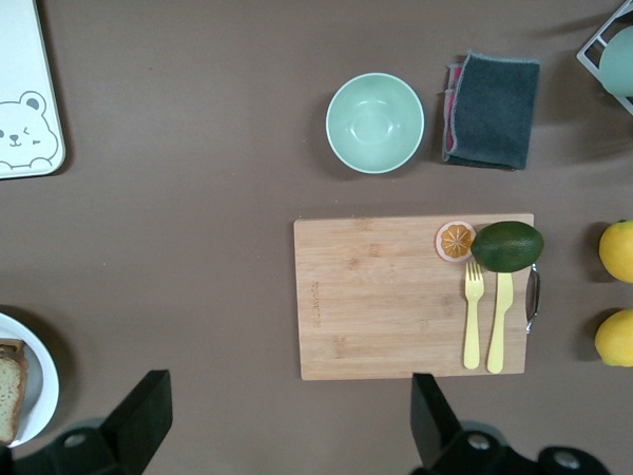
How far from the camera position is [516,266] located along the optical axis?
1.668 feet

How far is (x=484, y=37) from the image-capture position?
1.729 feet

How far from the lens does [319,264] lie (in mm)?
573

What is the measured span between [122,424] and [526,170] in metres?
0.577

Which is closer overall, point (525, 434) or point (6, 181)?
point (6, 181)

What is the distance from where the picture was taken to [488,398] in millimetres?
615

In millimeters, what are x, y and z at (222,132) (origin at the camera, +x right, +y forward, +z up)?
(-129, 559, 144)

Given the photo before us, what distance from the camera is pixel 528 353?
601 mm

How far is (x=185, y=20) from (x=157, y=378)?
0.530m

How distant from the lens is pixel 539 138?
1.794 feet

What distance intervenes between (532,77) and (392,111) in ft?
0.612

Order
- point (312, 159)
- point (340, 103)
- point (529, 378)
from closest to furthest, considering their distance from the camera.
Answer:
point (340, 103) < point (312, 159) < point (529, 378)

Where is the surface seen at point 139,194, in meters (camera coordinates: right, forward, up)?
(-0.249, 0.577, 0.060)

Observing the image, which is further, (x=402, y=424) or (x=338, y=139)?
(x=402, y=424)

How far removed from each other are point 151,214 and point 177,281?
103 mm

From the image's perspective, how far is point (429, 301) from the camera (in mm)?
578

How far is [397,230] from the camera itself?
22.10 inches

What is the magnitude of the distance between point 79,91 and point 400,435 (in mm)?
683

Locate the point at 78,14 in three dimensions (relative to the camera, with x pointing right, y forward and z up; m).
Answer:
(-0.315, 0.537, 0.296)

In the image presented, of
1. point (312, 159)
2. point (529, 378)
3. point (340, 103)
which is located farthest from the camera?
point (529, 378)

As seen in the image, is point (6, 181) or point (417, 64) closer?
point (417, 64)

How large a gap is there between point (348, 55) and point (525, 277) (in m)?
0.391

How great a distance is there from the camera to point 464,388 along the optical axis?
0.613 meters
